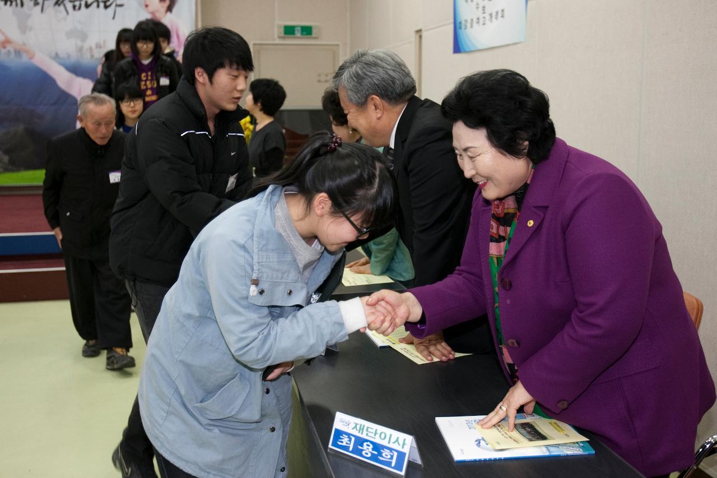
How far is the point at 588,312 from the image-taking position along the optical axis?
1.33 metres

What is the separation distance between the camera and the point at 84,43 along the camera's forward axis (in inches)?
270

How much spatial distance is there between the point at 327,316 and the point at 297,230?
200 millimetres

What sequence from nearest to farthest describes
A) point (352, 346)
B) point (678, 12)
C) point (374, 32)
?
point (352, 346) < point (678, 12) < point (374, 32)

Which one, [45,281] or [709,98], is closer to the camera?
[709,98]

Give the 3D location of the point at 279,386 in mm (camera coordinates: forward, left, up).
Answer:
(1614, 196, -367)

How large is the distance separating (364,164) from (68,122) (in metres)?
6.53

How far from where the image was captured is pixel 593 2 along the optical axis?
9.64 feet

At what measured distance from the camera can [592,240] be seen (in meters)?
1.31

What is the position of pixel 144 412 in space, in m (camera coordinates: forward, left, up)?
(1.60, 0.53, -0.43)

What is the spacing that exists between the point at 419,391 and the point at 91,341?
3179 mm

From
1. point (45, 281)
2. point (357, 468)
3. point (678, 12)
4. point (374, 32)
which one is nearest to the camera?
point (357, 468)

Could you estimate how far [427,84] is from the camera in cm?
543

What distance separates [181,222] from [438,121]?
94 cm

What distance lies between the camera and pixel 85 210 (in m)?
3.92

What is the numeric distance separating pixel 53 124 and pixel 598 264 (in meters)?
6.89

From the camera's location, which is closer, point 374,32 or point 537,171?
point 537,171

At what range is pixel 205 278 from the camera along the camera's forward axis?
4.58 ft

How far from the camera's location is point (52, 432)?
10.4ft

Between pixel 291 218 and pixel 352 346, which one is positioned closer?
pixel 291 218

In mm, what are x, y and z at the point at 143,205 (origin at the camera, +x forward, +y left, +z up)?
(2279, 756, 116)

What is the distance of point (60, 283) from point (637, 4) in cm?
469

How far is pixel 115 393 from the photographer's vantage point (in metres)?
3.63
